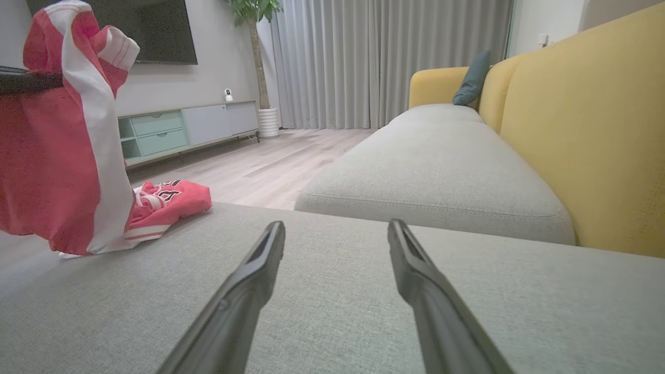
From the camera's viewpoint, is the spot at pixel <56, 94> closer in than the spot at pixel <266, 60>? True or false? True.
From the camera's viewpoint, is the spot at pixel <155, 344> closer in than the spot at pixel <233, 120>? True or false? True.
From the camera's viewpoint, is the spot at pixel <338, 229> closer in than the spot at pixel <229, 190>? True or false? True.
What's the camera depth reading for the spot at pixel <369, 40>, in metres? 3.29 meters.
